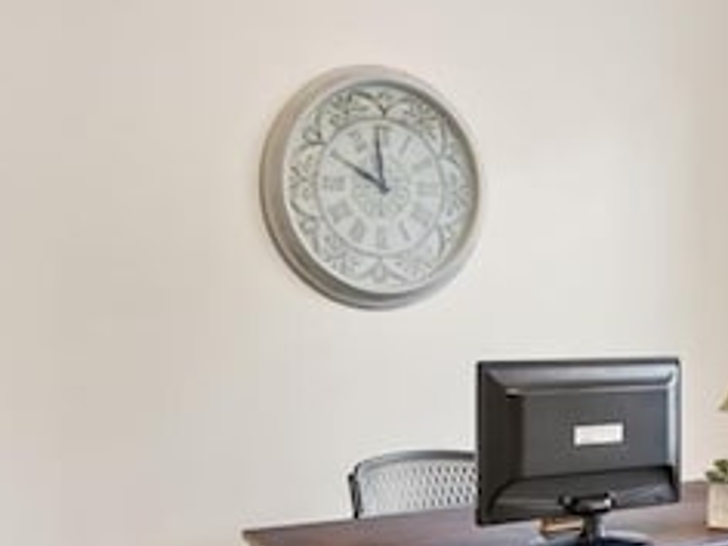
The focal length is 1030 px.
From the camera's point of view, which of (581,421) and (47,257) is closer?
(581,421)

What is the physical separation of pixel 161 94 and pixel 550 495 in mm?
1573

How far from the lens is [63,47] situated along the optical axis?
9.29ft

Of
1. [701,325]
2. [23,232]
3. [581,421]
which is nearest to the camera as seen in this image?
[581,421]

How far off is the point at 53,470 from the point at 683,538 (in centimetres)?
162

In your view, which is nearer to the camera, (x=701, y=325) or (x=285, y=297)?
(x=285, y=297)

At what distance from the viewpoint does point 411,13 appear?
325 cm

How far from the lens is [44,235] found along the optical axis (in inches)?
110

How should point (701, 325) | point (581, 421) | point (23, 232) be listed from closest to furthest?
point (581, 421) → point (23, 232) → point (701, 325)

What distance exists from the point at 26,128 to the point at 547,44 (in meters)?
1.67

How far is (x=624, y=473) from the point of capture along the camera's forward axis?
2146 millimetres

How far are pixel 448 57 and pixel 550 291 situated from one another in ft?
2.74

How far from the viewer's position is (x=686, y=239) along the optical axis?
367cm

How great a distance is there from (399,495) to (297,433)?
1.39 feet

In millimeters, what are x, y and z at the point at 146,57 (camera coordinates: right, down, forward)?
(-575, -579, 2916)

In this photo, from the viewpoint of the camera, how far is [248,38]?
9.95 ft

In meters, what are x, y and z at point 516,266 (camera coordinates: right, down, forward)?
(0.51, -0.02, 3.37)

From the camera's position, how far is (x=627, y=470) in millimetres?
2148

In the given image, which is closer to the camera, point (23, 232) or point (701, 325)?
point (23, 232)

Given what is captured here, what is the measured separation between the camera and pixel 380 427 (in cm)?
315

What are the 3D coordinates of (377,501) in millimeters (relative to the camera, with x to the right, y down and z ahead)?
(43, 603, 2700)

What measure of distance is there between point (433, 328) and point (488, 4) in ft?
3.51

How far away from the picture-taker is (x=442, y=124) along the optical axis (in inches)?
127
